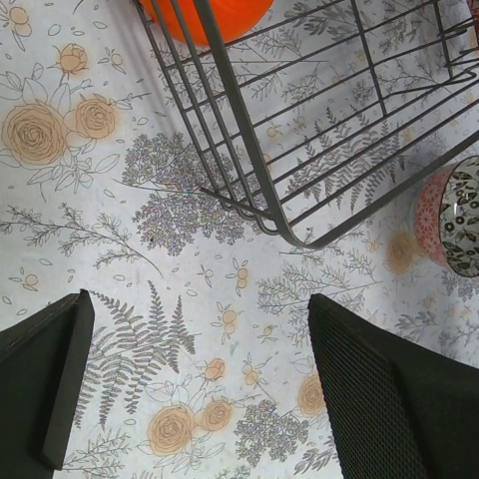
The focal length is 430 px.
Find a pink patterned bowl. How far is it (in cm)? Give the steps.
Location: (464, 200)
Edge pixels: (462, 161), (462, 275)
Apparent size = 275 - 161 = 114 px
Real size ≈ 11.2 cm
Distance from the camera = focal length * real size / apparent size = 430 * 11.2 / 114 = 42.2 cm
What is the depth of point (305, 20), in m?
0.366
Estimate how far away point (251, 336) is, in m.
0.365
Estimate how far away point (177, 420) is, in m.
0.337
